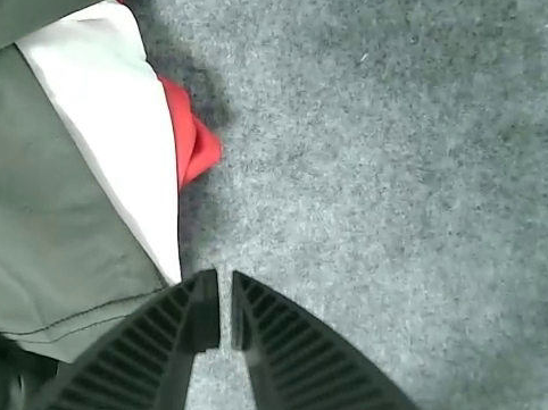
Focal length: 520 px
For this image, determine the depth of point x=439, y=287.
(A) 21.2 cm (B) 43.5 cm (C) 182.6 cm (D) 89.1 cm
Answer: (A)
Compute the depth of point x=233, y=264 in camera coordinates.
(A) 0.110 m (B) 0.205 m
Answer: (B)
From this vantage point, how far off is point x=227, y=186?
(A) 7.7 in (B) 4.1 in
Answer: (A)
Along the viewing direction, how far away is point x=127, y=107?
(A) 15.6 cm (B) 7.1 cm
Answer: (A)
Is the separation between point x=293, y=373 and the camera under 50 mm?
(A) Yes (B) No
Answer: (B)
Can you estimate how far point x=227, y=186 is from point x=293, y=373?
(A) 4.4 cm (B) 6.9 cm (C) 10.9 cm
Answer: (C)
